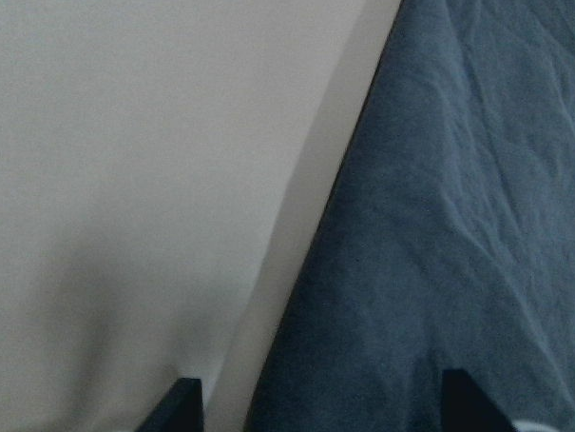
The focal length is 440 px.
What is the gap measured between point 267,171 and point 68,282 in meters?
0.070

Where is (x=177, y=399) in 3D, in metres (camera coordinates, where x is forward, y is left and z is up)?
(0.115, 0.029, -0.048)

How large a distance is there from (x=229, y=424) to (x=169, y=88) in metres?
0.105

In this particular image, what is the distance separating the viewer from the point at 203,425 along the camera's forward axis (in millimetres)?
131

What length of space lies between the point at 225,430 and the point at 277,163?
3.47 inches

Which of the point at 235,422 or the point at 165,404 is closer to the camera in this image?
the point at 165,404

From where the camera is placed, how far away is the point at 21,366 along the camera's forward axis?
0.339ft

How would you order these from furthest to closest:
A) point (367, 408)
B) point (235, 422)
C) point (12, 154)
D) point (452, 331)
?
point (452, 331), point (367, 408), point (235, 422), point (12, 154)

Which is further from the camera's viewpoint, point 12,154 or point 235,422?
point 235,422

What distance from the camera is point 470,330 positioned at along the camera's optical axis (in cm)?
19.9

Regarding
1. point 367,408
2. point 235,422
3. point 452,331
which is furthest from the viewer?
point 452,331

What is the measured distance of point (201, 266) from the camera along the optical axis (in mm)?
134

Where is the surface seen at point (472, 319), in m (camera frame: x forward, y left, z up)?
(0.200, -0.084, -0.047)

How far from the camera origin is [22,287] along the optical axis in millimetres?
105

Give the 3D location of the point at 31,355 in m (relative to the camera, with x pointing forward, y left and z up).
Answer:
(0.105, 0.061, -0.033)

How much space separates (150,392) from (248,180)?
0.070 metres

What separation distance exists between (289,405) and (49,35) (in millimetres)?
131

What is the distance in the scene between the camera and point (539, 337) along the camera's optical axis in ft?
0.746

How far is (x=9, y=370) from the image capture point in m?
0.102

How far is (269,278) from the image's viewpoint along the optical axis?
149 millimetres

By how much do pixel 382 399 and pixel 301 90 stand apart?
117 millimetres

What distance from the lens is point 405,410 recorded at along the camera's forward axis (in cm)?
16.8

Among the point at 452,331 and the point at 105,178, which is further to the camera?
the point at 452,331
